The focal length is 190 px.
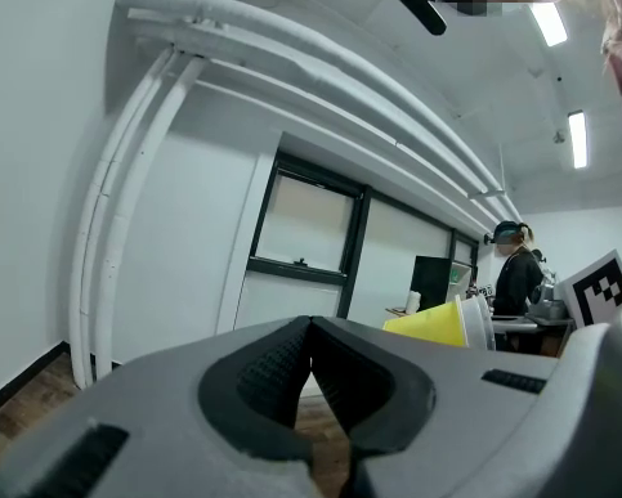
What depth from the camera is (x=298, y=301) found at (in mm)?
1582

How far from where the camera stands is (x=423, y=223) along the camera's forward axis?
7.078ft

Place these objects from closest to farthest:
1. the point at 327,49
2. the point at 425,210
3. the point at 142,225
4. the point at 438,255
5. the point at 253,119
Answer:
1. the point at 327,49
2. the point at 142,225
3. the point at 253,119
4. the point at 425,210
5. the point at 438,255

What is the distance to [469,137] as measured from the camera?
6.732 feet

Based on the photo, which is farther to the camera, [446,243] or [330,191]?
[446,243]

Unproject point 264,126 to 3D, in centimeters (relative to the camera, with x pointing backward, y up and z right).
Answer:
(-106.9, 77.6, -29.9)

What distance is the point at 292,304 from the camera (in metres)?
1.564

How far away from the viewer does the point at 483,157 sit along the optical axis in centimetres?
227.3

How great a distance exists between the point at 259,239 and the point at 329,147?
86.1 centimetres

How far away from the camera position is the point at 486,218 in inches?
86.83

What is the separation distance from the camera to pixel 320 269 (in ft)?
5.349

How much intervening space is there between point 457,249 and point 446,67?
2.453 m

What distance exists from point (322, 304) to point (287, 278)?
40.3 cm

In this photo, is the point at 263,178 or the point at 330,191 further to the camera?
the point at 330,191

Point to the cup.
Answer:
(442,322)

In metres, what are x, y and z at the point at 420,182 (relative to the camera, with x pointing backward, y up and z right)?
(-1.684, 0.633, 1.081)

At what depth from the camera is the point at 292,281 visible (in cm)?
154.5

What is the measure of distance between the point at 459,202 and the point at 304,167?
6.216ft
